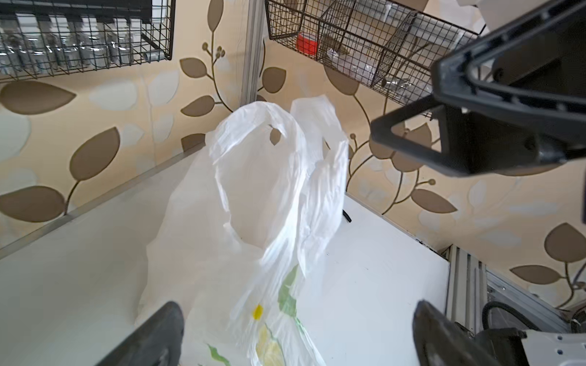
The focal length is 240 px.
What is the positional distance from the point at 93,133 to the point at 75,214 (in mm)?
159

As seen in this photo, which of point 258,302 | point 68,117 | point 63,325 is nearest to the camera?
point 258,302

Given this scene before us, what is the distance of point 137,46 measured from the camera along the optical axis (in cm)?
29.2

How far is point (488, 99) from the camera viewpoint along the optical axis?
0.326 ft

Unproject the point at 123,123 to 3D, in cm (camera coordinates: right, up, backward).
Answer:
(-34.5, 11.5, -50.3)

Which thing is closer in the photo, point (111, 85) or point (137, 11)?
point (137, 11)

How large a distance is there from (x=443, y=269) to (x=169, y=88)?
0.76 meters

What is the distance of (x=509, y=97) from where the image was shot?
9.9cm

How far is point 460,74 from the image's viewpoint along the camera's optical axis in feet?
0.33

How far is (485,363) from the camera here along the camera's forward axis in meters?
0.06

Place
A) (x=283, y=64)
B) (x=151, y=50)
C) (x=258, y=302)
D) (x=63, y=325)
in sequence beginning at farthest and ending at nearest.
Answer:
1. (x=283, y=64)
2. (x=63, y=325)
3. (x=151, y=50)
4. (x=258, y=302)

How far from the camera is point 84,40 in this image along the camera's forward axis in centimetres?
25.2

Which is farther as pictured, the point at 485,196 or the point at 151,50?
the point at 485,196

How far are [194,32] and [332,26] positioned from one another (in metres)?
0.30

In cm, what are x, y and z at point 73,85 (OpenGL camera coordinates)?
(-35.6, 14.9, -40.3)

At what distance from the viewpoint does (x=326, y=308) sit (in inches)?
18.69

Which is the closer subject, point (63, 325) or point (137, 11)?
point (137, 11)

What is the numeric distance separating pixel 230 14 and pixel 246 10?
59mm

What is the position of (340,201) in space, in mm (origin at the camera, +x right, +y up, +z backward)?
(30, -11, -155)

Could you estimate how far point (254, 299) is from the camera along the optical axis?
16.8 centimetres

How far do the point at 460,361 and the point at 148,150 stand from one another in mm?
660

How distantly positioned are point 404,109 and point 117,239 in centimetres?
53.0

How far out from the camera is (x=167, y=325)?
86 mm
